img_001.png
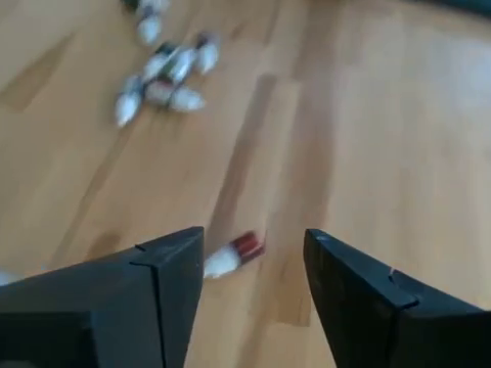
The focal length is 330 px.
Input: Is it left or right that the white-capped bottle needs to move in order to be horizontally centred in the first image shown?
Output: Right.
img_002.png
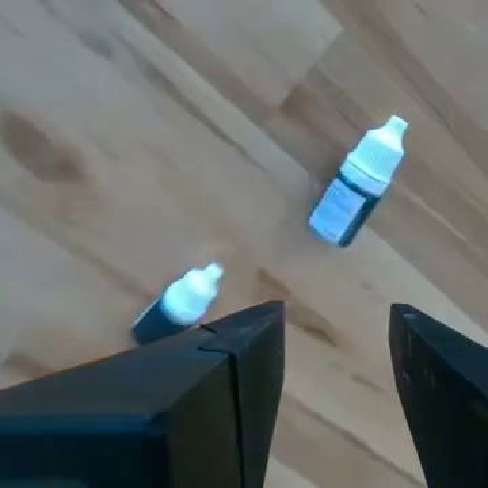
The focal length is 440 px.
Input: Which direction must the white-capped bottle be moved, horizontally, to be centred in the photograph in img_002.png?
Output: Left.
